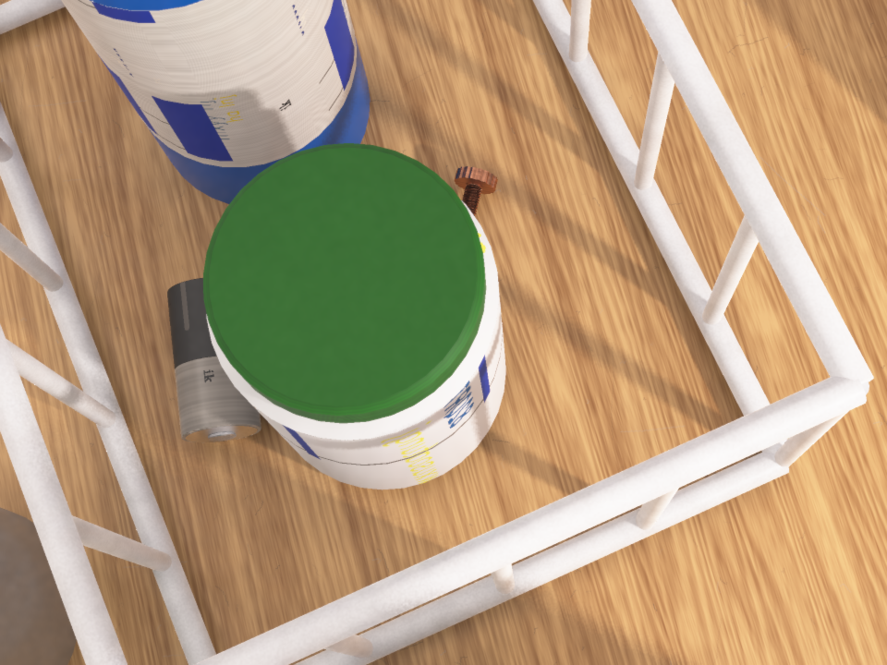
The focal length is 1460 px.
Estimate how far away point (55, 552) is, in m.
0.359
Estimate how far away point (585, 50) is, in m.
0.497
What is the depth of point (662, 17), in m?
0.383
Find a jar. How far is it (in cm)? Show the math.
Pixel: (359, 313)
Edge pixels: (260, 413), (470, 212)
Apparent span = sqrt((470 - 260)^2 + (413 - 212)^2) = 291 px
True span: about 7.7 cm
Depth = focal length * true span / apparent span = 1460 * 7.7 / 291 = 38.6 cm
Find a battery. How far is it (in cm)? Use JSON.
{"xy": [203, 374], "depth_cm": 46.9}
